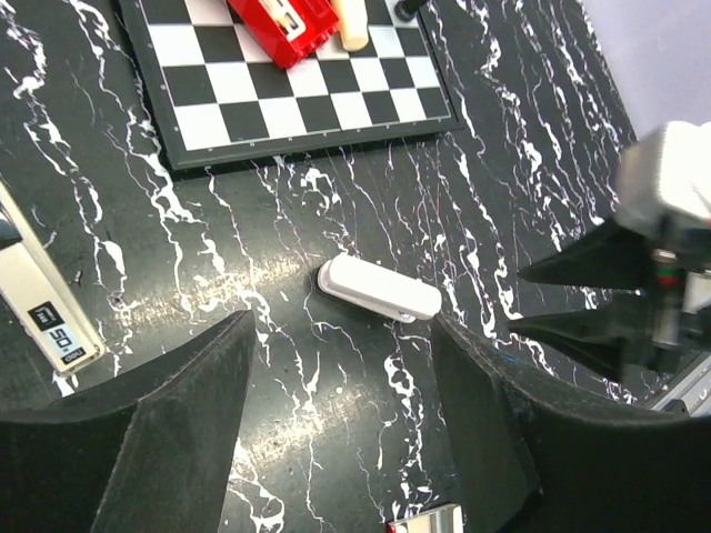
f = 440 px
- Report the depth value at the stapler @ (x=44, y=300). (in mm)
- 260 millimeters
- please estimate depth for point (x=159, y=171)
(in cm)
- 34.7 centimeters
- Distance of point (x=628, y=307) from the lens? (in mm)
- 212 millimeters
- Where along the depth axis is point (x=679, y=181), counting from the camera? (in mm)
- 160 millimeters
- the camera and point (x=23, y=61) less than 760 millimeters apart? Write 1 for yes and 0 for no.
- 1
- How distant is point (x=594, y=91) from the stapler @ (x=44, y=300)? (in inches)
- 29.3 inches
